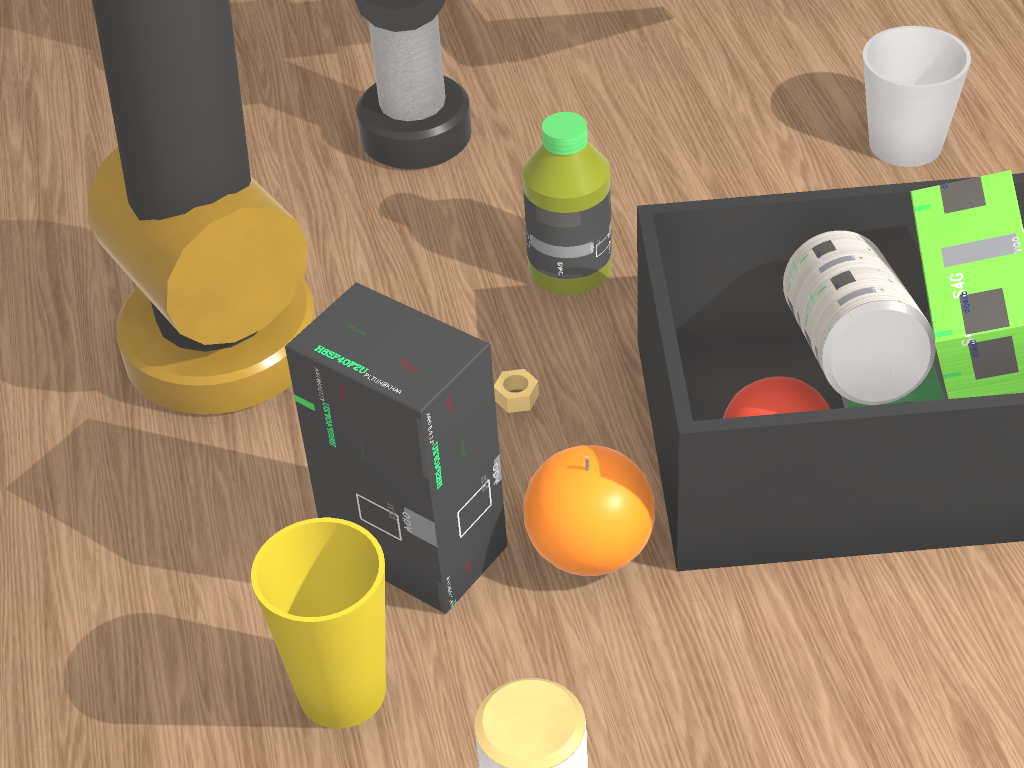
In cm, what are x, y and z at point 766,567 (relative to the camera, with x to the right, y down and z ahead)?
(15.3, 11.0, 109.8)

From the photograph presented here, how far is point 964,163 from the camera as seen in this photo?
1.359 meters

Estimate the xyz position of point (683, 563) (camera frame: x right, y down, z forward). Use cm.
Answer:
(10.2, 10.7, 109.5)

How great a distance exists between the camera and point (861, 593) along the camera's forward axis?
1.080m

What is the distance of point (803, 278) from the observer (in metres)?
1.115

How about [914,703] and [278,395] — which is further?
[278,395]

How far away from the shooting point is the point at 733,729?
1018 millimetres

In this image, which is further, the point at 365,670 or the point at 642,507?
the point at 642,507

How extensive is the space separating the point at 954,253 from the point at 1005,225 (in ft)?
0.112

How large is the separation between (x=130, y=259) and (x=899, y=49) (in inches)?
23.20

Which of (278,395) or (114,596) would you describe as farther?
(278,395)

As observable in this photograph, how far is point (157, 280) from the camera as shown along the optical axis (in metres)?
1.132

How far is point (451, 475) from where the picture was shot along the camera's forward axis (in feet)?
3.350

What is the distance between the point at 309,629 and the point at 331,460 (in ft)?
0.431

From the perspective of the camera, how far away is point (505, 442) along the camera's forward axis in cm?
118.2

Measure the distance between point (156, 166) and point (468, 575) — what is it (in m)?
0.309

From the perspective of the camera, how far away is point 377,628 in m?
0.984

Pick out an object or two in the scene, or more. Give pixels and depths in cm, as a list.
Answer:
- box (403, 439): 99.1 cm
- can (858, 318): 103.9 cm
